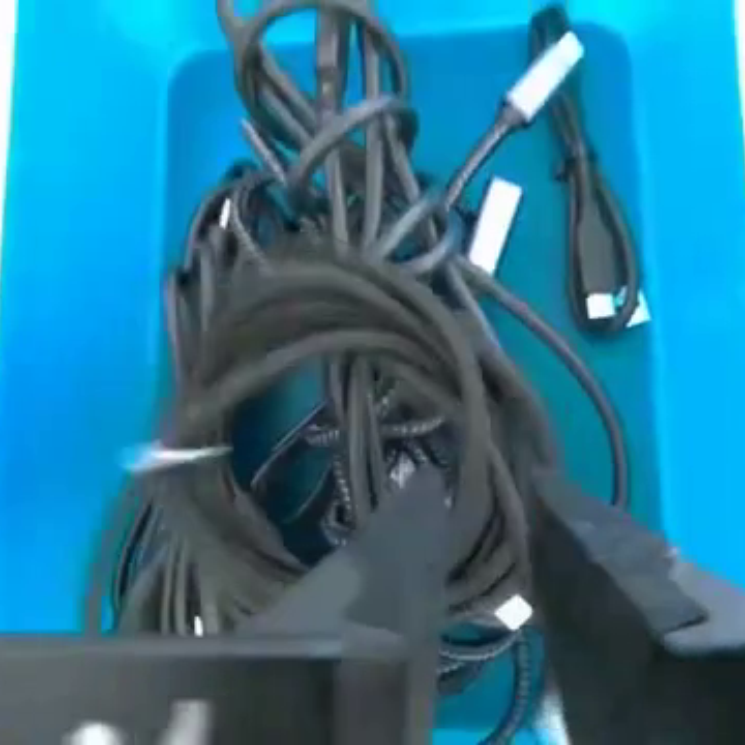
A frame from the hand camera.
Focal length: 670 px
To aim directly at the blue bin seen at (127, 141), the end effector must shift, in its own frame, up.
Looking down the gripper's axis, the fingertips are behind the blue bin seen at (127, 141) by 14.0 centimeters.
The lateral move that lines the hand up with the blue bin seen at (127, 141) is 11.1 centimeters to the left.
